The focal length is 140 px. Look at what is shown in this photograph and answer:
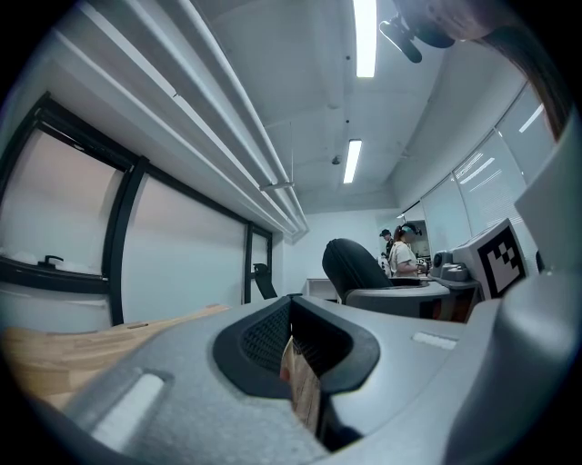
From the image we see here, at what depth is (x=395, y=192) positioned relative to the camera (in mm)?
3587

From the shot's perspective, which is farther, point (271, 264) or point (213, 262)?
point (271, 264)

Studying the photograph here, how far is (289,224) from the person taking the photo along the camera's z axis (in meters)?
3.29

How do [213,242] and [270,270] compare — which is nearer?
[213,242]

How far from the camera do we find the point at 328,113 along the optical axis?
1.86 meters

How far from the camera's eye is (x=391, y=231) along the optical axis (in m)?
3.42

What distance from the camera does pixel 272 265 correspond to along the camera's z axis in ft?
9.70

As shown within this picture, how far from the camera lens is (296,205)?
2.23m

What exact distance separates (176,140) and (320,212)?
378.0 centimetres

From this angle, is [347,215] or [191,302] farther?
[347,215]

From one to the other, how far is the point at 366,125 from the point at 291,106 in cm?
145.6

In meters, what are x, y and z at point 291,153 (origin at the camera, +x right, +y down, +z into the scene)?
(0.006, -1.654, 2.732)

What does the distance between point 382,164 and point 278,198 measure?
3050 mm

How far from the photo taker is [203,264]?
132.3 centimetres

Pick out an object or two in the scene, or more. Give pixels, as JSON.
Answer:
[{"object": "case", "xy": [353, 265]}]

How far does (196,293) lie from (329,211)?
3756 mm

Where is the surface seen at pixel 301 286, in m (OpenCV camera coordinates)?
(0.279, 1.530, 3.555)

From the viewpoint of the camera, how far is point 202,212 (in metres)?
1.35
